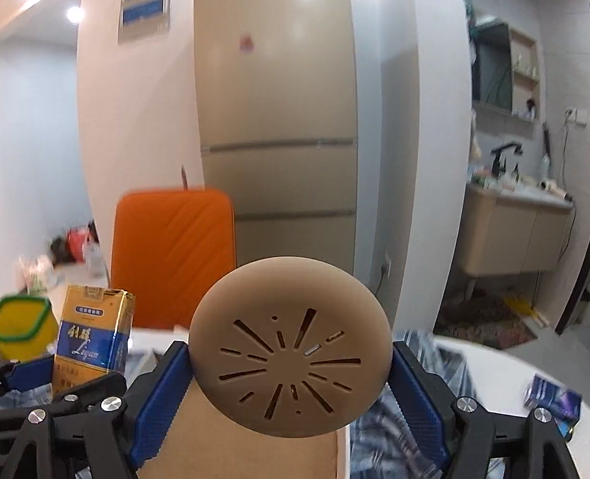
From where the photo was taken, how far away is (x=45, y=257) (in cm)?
190.6

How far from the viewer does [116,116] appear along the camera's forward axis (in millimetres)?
1258

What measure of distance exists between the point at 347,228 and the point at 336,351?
3.068ft

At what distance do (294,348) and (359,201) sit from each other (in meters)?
1.483

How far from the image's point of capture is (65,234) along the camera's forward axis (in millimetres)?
2445

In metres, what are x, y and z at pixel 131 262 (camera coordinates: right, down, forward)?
(-0.392, 0.049, 0.619)

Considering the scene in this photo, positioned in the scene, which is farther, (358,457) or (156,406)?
(358,457)

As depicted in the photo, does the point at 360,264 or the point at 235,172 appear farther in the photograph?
the point at 360,264

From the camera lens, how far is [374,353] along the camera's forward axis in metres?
0.094

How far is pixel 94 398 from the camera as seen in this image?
11.0 cm

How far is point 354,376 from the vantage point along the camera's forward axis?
0.313 ft

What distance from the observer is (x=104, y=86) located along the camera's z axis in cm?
118.5

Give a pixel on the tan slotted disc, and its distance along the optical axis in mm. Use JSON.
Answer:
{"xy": [289, 349], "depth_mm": 96}

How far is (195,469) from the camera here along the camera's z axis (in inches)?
8.19

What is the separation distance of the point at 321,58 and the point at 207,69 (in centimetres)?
36.0

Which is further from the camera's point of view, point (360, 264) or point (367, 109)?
point (360, 264)

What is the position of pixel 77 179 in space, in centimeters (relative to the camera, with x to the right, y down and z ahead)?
(-236.5, -71.9, 249.5)

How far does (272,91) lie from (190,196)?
48.2 cm
